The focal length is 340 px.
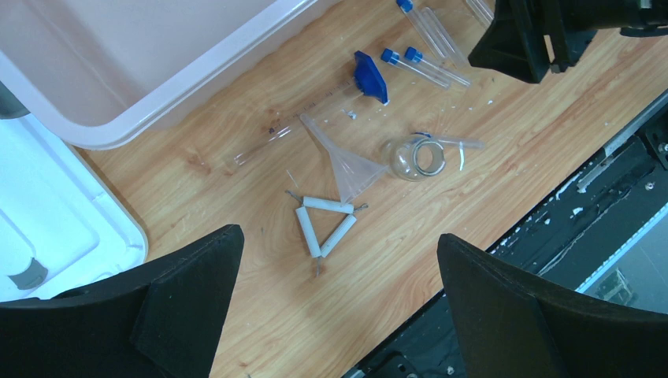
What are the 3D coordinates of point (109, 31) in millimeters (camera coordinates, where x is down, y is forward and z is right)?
(-154, 320, -220)

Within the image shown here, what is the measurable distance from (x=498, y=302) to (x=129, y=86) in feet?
1.183

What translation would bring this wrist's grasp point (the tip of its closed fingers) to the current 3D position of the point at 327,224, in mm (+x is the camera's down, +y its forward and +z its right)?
(16, 222, -13)

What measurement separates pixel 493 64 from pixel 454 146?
0.346 ft

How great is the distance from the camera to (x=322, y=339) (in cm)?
38.2

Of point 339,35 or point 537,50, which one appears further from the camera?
point 339,35

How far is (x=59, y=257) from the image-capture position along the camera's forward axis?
326 millimetres

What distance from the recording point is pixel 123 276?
0.288 ft

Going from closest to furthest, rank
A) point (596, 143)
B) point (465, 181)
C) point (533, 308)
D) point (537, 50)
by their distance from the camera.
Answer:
point (533, 308)
point (537, 50)
point (465, 181)
point (596, 143)

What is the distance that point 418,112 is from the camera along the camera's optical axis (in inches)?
15.00

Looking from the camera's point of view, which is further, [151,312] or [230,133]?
[230,133]

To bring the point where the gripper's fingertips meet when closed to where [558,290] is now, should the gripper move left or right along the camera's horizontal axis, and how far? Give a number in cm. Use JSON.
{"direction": "right", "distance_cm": 5.6}

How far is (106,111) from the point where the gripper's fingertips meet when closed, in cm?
20.9

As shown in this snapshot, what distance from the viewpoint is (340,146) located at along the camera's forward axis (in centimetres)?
36.8

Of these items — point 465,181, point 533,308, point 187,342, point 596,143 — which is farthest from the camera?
point 596,143

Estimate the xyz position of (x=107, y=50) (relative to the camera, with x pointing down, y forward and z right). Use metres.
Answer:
(-0.135, 0.320, -0.221)

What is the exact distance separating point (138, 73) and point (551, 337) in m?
0.380

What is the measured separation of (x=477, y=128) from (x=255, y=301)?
0.317m

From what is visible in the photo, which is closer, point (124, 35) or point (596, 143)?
point (124, 35)

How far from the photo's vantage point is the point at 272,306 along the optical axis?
369 mm

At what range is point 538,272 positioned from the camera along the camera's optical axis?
41.9cm

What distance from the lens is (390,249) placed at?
38.7 centimetres

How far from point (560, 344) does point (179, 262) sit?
9.6cm

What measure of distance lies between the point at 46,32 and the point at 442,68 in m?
0.360

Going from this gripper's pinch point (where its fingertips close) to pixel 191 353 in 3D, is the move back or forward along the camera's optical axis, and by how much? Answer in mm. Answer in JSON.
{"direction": "back", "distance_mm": 48}

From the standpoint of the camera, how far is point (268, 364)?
0.373 meters

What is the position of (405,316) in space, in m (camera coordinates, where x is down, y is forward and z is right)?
(0.145, 0.397, 0.076)
